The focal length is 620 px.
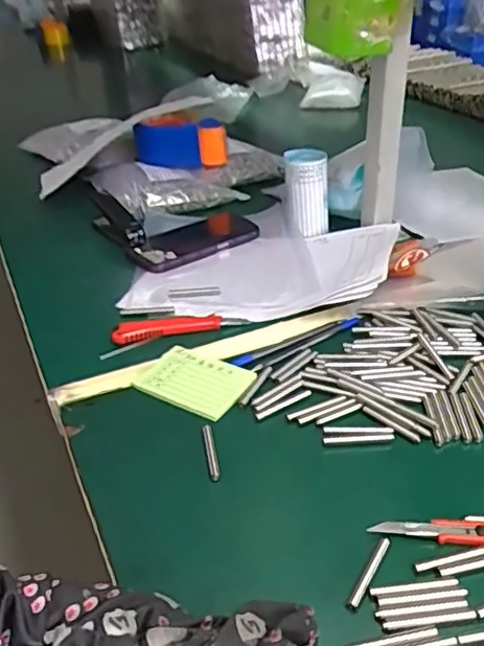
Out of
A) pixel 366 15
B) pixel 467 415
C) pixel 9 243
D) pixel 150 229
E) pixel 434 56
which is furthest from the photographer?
pixel 434 56

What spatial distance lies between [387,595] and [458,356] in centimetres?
28.6

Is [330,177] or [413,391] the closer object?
[413,391]

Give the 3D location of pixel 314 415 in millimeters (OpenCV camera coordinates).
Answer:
(64, 82, 534)

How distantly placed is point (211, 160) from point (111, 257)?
0.823ft

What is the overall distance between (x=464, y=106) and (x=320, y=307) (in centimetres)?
95.7

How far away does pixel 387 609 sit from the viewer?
0.370m

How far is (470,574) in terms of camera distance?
38.7 centimetres

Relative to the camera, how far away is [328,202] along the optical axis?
0.850 metres

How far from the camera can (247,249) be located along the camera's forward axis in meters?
0.853

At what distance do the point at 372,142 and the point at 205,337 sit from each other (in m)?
0.344

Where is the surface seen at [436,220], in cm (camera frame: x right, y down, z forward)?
(28.9, -15.1, 90.7)

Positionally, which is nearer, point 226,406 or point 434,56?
point 226,406

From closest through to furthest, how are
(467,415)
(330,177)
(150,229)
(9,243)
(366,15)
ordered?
(467,415) < (366,15) < (330,177) < (150,229) < (9,243)

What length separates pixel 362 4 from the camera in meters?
0.647

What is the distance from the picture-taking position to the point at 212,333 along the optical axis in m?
0.664

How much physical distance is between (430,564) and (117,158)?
845mm

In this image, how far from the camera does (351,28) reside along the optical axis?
657 mm

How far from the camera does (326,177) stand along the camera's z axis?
0.846m

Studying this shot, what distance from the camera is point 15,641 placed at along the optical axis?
0.295 metres

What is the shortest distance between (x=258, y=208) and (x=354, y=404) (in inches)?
19.69

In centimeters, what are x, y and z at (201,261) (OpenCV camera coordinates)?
(-5.1, -7.8, 82.7)

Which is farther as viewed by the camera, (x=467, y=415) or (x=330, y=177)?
(x=330, y=177)
